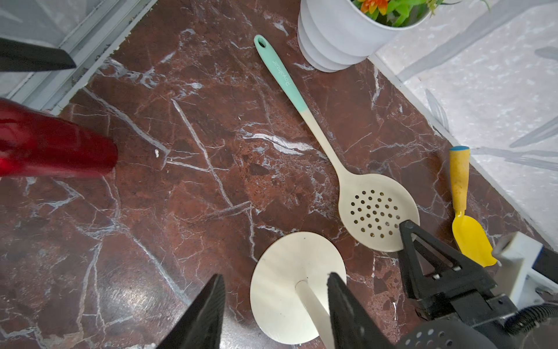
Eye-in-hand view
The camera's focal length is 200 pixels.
Give the distance from the end effector fingertips to the mint handle at pixel [281, 74].
=> approx. 0.241m
